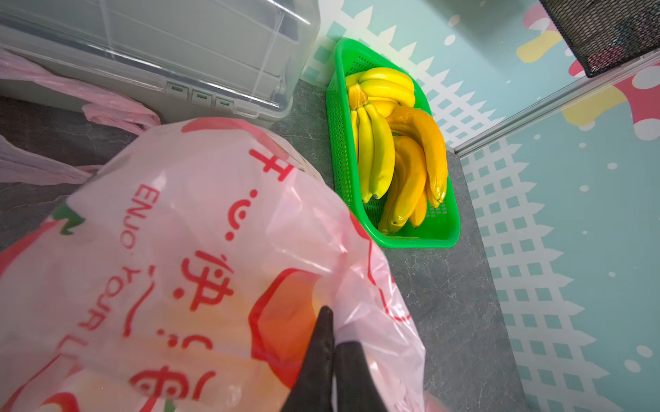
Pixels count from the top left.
> What depth does the camera see the surface at <390, 168> at? I need it in cm.
38 cm.
> Range to the surface at <338, 304>? I need it in cm.
9 cm.
> At what distance from the camera does the surface at <282, 20> appear? I need it in cm.
18 cm.
> Distance of the surface at <551, 333> from the lens? I need it in cm.
59 cm.
> Which is closer: the surface at <586, 96>, the surface at <367, 134>?
The surface at <367, 134>.
